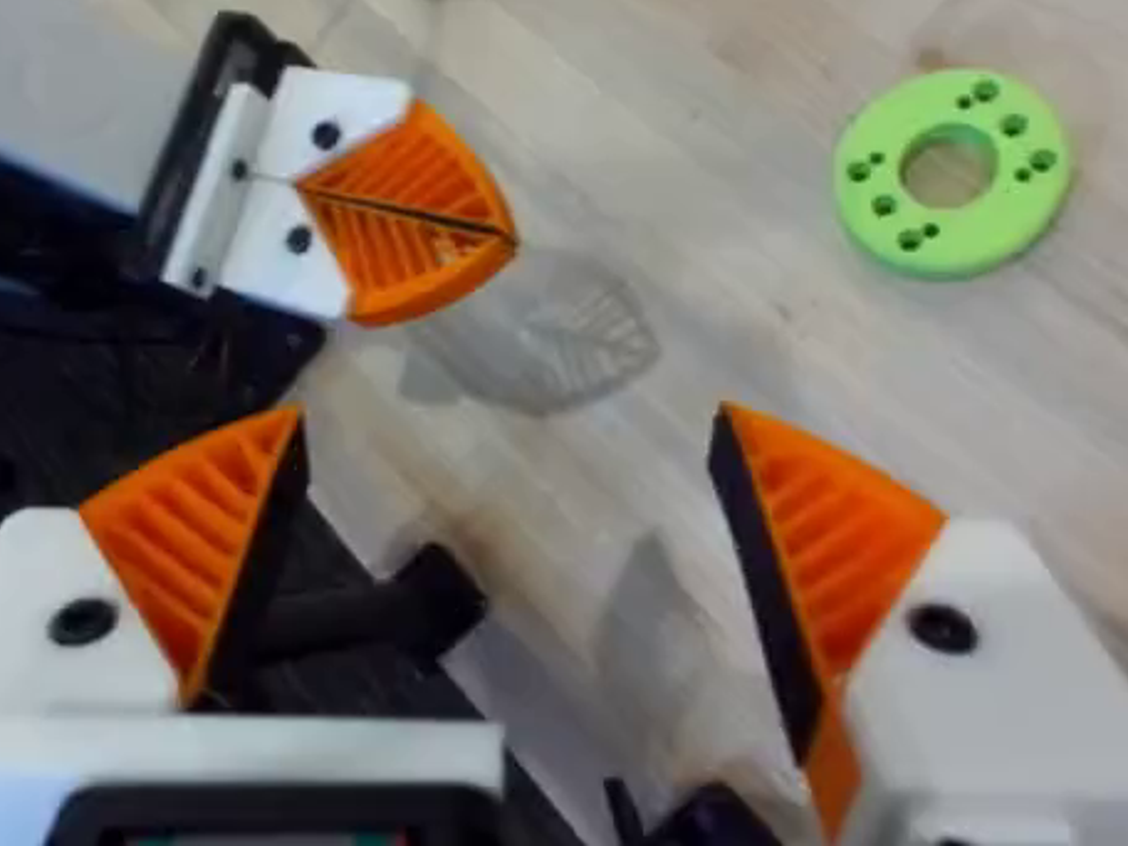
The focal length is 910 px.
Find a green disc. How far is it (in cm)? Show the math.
Location: (978, 107)
Endpoints: (901, 85), (1003, 260)
Span in pixels = √((1003 − 901)² + (260 − 85)²) = 203 px
Actual span ≈ 8.9 cm
Distance from the camera = focal length × actual span ÷ span in pixels = 910 × 8.9 ÷ 203 = 39.9 cm
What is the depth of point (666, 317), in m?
0.438
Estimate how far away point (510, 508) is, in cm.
45.4
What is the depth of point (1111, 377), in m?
0.364
